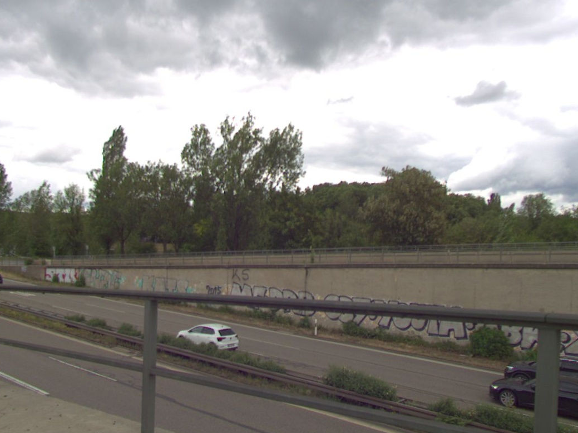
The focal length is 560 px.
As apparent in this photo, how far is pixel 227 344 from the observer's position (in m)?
29.4

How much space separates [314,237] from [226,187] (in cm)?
1251

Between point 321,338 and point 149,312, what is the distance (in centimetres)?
1690

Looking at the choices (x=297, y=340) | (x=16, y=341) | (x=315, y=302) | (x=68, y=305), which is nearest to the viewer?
(x=16, y=341)

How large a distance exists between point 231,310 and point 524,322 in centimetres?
2223

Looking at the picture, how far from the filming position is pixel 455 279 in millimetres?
34401

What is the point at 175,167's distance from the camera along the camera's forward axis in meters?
70.4

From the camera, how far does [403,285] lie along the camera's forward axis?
3642 centimetres

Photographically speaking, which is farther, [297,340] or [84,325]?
[297,340]

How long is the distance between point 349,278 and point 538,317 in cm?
1200

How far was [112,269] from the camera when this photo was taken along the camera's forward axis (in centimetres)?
5628

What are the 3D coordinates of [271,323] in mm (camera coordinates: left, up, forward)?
(1360, -7981, 42404)

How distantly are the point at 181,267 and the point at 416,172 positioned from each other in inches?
880

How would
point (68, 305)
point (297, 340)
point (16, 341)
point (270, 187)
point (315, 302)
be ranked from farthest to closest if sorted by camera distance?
point (270, 187)
point (68, 305)
point (315, 302)
point (297, 340)
point (16, 341)

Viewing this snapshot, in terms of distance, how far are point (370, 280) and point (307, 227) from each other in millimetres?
19165

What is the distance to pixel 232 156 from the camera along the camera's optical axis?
60818mm

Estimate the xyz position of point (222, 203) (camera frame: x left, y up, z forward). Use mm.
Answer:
(7435, 1437, 61452)

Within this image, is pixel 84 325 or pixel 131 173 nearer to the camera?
pixel 84 325

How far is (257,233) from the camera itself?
6702 centimetres

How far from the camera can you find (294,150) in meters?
65.7

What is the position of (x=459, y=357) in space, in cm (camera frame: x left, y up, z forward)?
(-981, -796, 3275)

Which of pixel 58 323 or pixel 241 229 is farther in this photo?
pixel 241 229

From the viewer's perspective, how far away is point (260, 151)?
6245 centimetres
